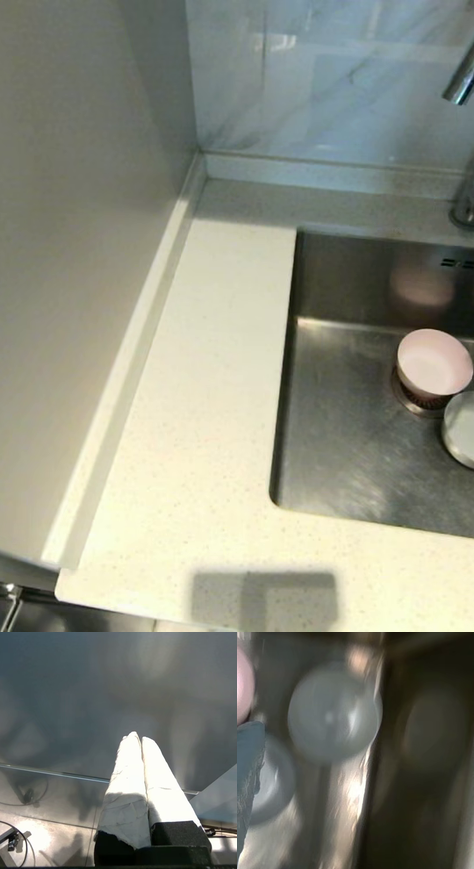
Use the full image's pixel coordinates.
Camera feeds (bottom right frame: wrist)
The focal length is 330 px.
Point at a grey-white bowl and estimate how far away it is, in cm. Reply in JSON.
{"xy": [275, 778], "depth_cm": 44.0}
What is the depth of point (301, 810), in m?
0.462
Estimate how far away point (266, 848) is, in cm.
44.9
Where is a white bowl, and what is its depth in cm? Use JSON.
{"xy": [333, 711], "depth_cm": 44.2}
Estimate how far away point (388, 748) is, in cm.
46.6
